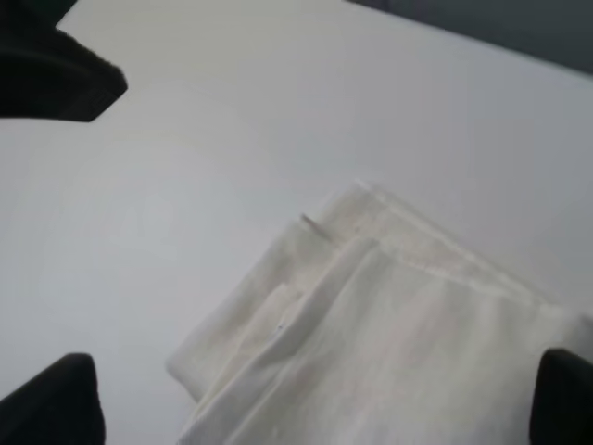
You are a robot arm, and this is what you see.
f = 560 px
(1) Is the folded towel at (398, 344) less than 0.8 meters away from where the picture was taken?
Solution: yes
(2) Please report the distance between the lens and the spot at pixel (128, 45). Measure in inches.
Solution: 22.1 inches
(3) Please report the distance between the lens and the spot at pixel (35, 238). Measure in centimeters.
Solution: 49.3 centimeters
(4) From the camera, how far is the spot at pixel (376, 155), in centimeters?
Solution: 41.2 centimeters
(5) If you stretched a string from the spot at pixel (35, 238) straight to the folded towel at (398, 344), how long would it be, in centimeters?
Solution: 33.9 centimeters
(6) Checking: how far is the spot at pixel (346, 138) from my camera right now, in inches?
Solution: 16.8 inches
